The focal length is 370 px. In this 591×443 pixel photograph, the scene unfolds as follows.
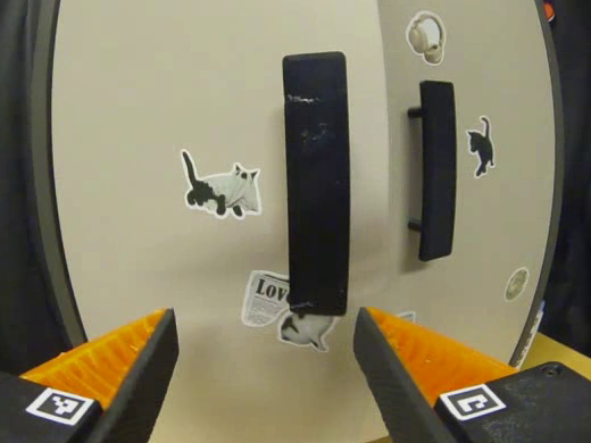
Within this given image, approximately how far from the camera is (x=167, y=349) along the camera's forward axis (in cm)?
13.4

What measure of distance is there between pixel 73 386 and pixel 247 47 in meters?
0.165

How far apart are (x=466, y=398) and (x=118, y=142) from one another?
188mm

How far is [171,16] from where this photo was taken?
143mm

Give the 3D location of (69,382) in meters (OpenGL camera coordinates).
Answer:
(-0.065, -0.060, -0.085)

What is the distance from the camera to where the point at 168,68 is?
0.151 metres

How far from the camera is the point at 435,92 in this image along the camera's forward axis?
0.151m

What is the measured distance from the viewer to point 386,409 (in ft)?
0.341

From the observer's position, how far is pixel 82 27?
0.492 ft

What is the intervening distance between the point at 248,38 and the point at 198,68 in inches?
1.13

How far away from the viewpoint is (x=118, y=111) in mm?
161

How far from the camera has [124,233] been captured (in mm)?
179

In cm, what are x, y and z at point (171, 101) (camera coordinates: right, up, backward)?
(-5.9, 6.3, -15.5)

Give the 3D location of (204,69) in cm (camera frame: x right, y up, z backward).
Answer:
(-4.2, 7.8, -14.9)

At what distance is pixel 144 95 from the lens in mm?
157
